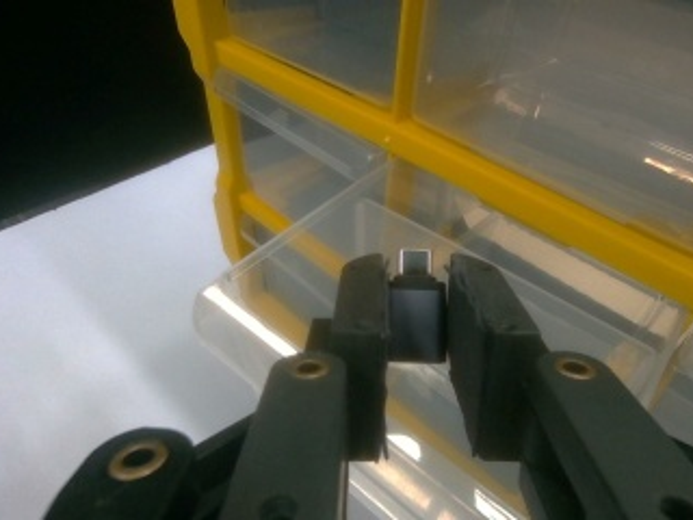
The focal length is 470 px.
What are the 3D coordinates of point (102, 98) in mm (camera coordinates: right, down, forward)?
(-240, -160, 477)

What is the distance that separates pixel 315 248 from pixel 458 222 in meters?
0.06

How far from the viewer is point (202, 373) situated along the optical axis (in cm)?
34.7

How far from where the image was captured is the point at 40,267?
423 millimetres

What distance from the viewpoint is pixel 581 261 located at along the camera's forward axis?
158mm

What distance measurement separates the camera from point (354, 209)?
0.19m

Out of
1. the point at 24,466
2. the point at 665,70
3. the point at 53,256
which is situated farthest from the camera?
the point at 53,256

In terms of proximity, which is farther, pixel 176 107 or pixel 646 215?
pixel 176 107

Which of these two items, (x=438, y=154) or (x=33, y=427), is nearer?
(x=438, y=154)

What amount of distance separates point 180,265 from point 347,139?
0.27 meters

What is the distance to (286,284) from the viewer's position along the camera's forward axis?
0.563 feet

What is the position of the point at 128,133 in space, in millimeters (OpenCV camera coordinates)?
(-231, -135, 512)

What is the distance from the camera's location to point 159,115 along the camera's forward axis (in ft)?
1.73

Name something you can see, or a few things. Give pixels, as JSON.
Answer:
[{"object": "open drawer", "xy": [349, 254]}]

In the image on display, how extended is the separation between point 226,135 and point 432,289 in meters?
0.22

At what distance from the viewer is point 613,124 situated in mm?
138

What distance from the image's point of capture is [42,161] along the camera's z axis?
1.539ft

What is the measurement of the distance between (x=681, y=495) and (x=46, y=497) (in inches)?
13.44
